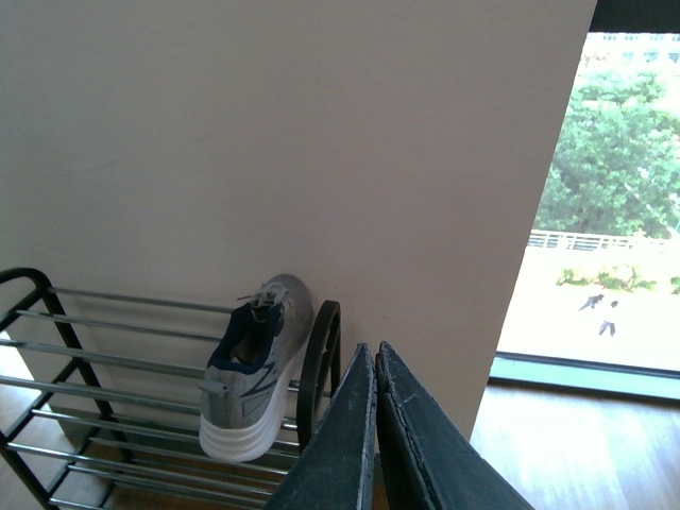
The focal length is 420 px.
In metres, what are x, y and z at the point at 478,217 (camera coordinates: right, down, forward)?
(0.171, -0.053, 0.521)

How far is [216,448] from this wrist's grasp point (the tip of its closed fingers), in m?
0.360

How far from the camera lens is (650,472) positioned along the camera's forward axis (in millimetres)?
939

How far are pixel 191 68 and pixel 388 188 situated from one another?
26.3cm

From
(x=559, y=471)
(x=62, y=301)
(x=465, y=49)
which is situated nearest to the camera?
(x=465, y=49)

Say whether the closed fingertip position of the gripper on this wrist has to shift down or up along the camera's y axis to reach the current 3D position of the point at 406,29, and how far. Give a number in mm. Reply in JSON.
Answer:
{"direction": "up", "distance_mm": 252}

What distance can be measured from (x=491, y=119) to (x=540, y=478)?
830mm

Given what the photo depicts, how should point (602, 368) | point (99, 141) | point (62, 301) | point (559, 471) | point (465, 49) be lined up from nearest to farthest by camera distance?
1. point (465, 49)
2. point (99, 141)
3. point (62, 301)
4. point (559, 471)
5. point (602, 368)

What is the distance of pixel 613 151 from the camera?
96.5cm

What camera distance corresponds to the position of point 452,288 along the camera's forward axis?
584mm

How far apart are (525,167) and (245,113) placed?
326 millimetres

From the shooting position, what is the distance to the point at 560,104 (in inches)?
17.01

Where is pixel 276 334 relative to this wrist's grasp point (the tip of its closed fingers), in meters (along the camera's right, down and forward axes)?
(-0.075, 0.056, 0.346)

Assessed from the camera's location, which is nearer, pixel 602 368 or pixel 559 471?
pixel 559 471

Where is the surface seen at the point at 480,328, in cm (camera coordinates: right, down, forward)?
(20.5, 10.1, 61.6)

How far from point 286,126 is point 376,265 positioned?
8.47 inches

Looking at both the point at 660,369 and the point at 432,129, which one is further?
the point at 660,369

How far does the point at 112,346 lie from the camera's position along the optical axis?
0.763 metres

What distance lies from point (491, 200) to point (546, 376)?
884 mm

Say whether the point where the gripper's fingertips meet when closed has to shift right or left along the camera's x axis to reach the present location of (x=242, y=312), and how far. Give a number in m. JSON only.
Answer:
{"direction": "left", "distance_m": 0.117}

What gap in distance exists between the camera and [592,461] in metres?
0.955

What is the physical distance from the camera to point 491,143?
18.45 inches

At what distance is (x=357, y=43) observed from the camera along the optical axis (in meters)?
0.431

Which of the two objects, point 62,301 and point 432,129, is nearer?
point 432,129

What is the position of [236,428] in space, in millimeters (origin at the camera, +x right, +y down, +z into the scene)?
(-97, 157, 392)

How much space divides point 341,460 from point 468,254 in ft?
1.695

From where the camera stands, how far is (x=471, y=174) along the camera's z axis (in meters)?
0.492
